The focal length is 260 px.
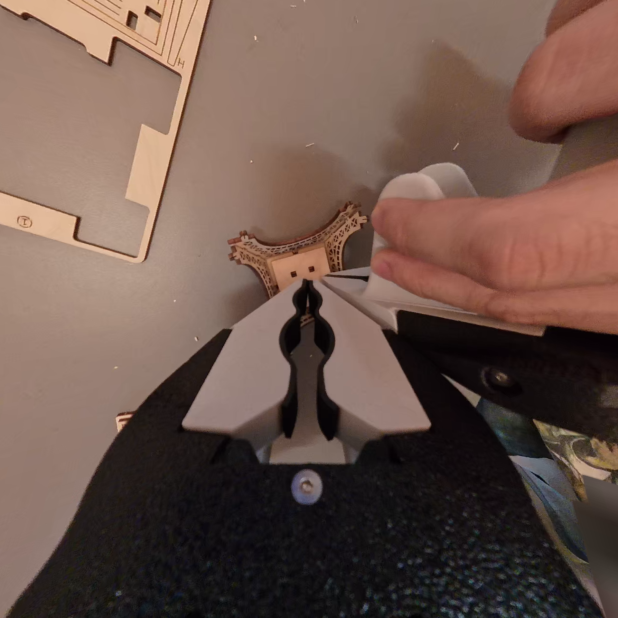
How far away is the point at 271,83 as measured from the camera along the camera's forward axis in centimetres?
12.7

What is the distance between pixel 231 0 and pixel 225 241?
4.04 inches

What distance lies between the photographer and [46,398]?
0.135 metres

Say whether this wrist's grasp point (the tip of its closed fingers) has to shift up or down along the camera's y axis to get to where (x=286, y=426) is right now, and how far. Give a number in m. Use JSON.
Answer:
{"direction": "down", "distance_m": 0.049}

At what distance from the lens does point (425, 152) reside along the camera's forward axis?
6.50 inches

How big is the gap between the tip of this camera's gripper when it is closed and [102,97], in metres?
0.123

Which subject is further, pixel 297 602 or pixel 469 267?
pixel 469 267

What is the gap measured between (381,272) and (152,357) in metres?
0.133

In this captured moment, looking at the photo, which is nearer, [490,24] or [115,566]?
[115,566]

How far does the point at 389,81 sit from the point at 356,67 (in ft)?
0.069

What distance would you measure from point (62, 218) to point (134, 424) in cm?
10.7

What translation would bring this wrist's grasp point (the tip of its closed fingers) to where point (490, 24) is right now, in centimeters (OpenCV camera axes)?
(10.8, -15.4, 0.1)

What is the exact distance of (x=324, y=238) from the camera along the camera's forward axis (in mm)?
150

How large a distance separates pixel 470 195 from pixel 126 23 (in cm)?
15.2

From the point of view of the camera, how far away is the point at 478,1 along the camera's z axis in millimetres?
148

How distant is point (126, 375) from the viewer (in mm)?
145

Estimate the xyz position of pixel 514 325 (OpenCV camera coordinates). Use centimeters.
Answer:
(5.7, 0.4, 7.2)

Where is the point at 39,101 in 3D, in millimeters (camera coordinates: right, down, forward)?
(-107, -83, 103)

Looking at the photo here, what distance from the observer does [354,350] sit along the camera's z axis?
8.8cm

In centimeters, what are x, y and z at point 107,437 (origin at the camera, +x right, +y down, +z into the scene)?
(-11.8, 7.5, 15.2)

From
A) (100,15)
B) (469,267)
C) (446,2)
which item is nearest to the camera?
(469,267)

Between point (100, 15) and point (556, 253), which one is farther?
point (100, 15)

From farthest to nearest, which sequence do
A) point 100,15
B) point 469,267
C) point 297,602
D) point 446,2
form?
point 446,2, point 100,15, point 469,267, point 297,602

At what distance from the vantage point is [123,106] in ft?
0.368

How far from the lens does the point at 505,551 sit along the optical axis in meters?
0.042

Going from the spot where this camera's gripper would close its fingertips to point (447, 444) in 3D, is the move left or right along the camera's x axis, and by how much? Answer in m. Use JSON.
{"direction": "right", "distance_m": 0.033}

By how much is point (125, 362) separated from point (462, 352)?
6.38 inches
